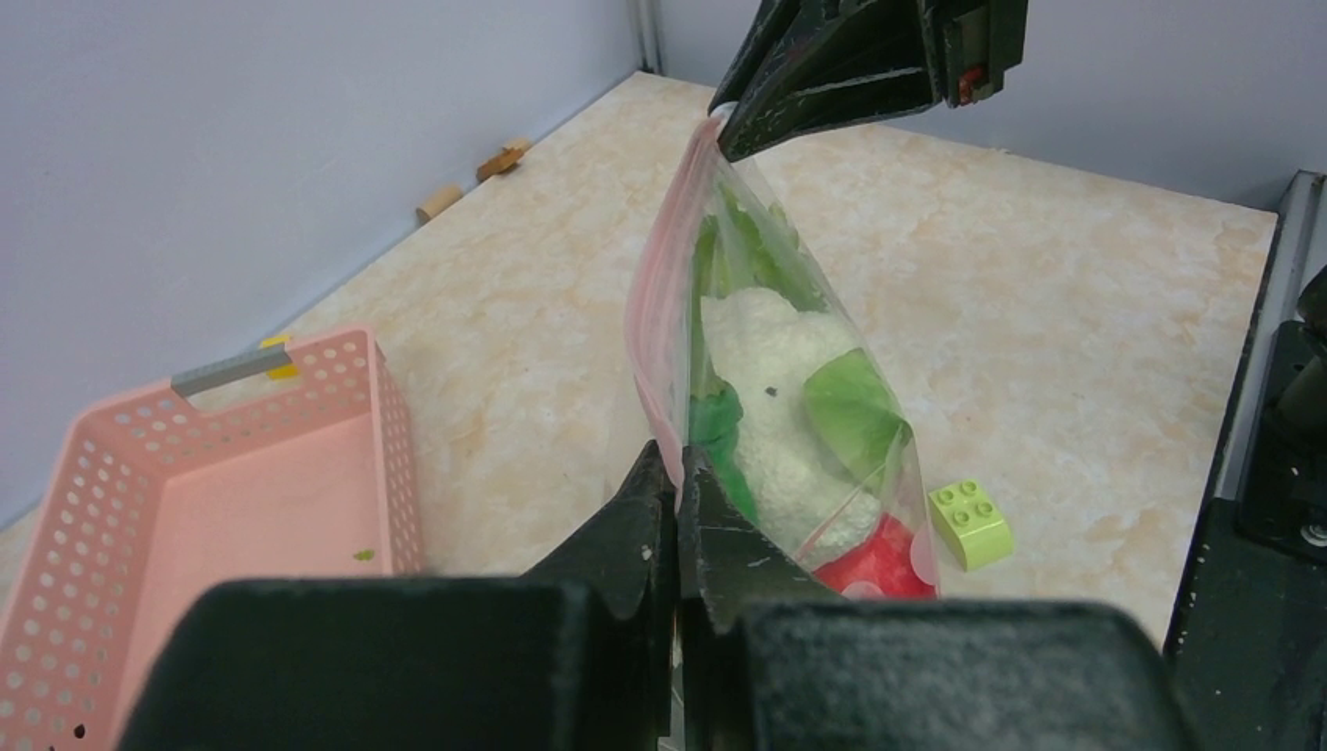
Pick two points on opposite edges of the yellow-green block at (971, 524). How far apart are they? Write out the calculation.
True span ≈ 5.1 cm
Edge pixels: (951, 484), (991, 564)
Apparent span = sqrt((991 - 951)^2 + (564 - 484)^2) = 89 px
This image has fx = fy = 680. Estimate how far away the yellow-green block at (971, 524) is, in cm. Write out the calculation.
Distance = focal length * true span / apparent span = 680 * 5.1 / 89 = 39.0 cm
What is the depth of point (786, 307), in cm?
23.7
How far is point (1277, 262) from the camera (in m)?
0.542
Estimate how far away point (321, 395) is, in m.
0.514
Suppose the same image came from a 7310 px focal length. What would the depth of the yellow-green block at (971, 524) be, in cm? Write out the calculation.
Distance = focal length * true span / apparent span = 7310 * 5.1 / 89 = 418.9 cm
